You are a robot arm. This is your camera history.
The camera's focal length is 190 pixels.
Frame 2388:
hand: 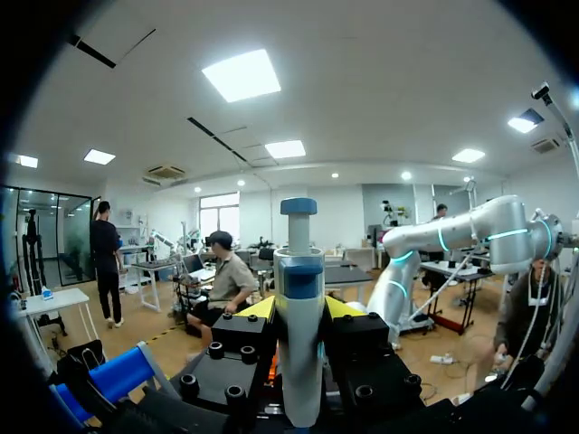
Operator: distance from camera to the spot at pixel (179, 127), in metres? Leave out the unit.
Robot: 1.93
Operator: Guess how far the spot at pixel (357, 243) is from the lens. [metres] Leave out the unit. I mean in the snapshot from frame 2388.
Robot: 5.21
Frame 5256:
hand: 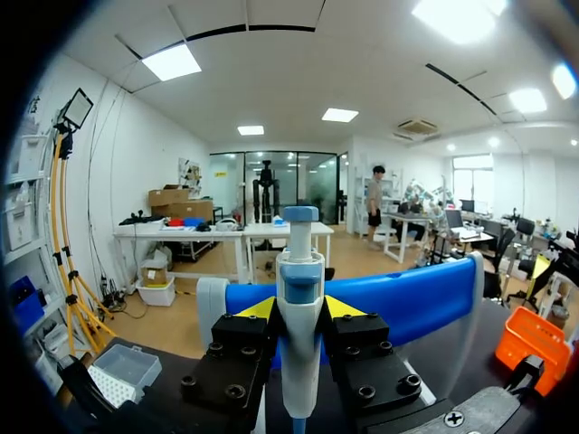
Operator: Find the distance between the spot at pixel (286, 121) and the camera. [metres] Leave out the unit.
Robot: 3.68
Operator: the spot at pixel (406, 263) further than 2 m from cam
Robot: yes
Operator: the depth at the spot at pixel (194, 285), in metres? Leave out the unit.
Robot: 2.01
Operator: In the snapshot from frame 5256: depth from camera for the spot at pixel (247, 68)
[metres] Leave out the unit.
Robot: 1.67
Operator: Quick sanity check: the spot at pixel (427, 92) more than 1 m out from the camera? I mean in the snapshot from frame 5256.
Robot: yes
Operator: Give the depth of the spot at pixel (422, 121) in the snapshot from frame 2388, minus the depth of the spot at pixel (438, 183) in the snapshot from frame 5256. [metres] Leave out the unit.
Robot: -2.64
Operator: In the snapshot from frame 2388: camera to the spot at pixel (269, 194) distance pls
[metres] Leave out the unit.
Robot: 5.47
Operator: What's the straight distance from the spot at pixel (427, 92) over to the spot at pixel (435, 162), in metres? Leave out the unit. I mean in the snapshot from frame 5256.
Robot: 3.65
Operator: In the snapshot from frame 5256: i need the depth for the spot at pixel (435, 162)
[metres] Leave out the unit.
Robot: 4.52
